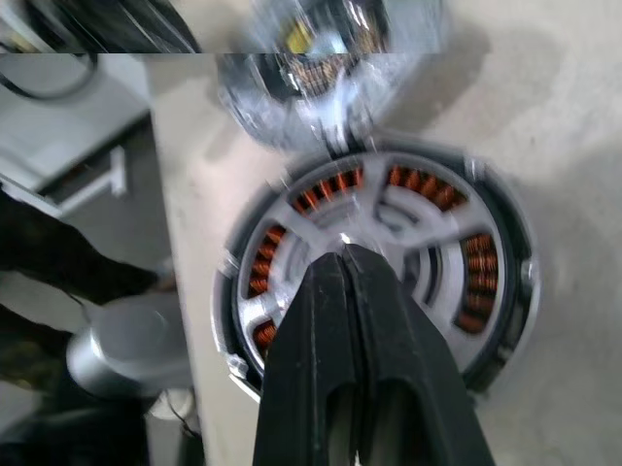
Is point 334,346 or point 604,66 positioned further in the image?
point 604,66

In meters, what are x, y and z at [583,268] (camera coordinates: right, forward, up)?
(0.088, 0.120, -0.011)

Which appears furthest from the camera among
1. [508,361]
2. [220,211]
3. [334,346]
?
[220,211]

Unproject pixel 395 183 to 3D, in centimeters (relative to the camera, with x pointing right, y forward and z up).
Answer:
(2.9, 12.7, 1.6)

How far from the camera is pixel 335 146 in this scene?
0.15m

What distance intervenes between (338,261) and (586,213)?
98mm

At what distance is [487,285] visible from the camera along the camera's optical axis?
0.361 ft

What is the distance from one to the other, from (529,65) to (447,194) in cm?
8.9

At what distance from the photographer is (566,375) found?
0.366ft

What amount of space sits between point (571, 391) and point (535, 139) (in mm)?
92

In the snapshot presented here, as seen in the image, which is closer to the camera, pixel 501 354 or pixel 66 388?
pixel 501 354

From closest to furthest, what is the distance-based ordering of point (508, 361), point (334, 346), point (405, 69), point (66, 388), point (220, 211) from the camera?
point (334, 346)
point (508, 361)
point (405, 69)
point (220, 211)
point (66, 388)

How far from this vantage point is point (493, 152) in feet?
0.50

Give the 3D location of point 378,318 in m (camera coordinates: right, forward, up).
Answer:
(0.012, 0.065, -0.015)

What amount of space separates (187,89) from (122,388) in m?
0.25

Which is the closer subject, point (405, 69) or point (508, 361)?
point (508, 361)

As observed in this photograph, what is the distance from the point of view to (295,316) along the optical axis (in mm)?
68

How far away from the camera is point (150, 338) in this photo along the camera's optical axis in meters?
0.35

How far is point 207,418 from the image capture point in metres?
0.16

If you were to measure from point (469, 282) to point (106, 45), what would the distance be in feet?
0.58

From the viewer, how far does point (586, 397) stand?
108 millimetres

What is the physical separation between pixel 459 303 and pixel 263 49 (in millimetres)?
129

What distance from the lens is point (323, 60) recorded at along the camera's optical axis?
0.501 ft
